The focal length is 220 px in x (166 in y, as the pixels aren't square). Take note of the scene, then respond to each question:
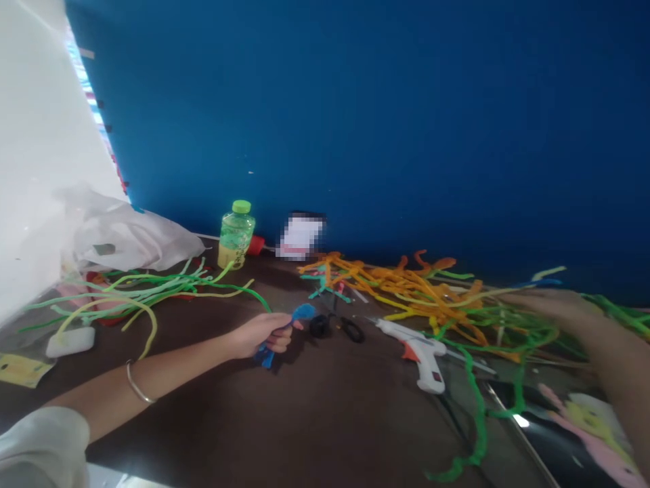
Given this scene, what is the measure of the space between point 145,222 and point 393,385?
0.538 metres

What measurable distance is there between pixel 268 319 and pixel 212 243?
266 mm

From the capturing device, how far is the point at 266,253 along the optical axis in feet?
1.751

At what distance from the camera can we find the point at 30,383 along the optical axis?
6.22 inches

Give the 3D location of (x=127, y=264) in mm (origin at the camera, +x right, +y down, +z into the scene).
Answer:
(-347, 51, 299)

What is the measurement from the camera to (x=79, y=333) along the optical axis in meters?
0.206

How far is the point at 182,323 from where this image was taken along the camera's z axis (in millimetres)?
295

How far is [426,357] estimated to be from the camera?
436 millimetres

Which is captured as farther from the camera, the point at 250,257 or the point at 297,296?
the point at 250,257

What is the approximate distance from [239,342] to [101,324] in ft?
0.757

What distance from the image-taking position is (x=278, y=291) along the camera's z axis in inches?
18.08

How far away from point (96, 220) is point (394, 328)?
0.575 m

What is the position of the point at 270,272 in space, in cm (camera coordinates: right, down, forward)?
(-11.9, 8.8, 49.7)

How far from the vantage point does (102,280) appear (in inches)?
11.47

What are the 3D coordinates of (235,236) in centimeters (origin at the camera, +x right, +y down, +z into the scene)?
(-15.2, -1.7, 36.0)

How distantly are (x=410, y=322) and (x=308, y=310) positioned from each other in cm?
27.0

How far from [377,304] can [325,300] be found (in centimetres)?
11.8

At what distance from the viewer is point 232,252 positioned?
1.288 feet

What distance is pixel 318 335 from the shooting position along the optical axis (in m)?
0.407
